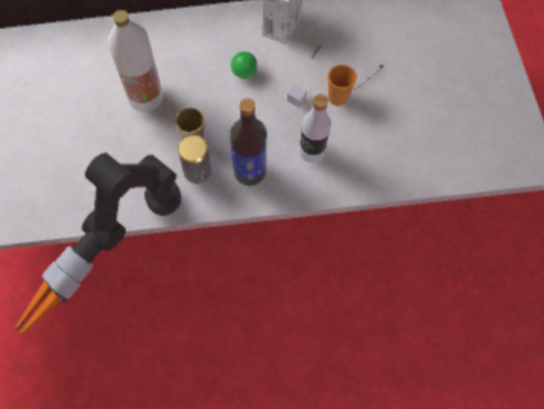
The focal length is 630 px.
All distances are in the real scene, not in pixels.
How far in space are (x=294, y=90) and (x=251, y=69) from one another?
11.4cm

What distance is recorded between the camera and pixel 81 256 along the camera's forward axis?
4.040ft

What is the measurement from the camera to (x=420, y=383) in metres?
1.905

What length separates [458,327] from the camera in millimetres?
1966

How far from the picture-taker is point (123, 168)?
43.97 inches

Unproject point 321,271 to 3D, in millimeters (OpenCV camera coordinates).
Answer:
(152, 208, 2018)

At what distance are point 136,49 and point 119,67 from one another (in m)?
0.078

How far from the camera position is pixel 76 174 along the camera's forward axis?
1438 mm

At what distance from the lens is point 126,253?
79.68 inches

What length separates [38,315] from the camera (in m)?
1.214

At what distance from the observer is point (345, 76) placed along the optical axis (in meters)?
1.477

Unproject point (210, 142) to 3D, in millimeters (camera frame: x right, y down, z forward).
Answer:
(-146, -147, 1474)

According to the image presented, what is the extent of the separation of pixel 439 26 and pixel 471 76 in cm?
16.0

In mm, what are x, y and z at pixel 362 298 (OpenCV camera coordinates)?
(274, 287, 1990)

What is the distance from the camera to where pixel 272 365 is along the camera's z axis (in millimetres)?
1911
